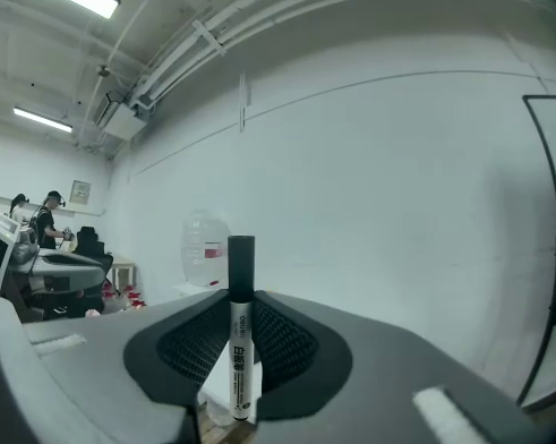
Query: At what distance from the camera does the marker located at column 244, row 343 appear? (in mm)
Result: approximately 104 millimetres
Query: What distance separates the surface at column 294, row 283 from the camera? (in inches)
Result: approximately 36.2 inches
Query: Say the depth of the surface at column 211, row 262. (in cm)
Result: approximately 99.5 centimetres
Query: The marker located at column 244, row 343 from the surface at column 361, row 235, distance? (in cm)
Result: approximately 81.5 centimetres
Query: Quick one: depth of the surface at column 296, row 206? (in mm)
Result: approximately 954 millimetres
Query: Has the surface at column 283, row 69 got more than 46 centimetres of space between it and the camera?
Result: yep
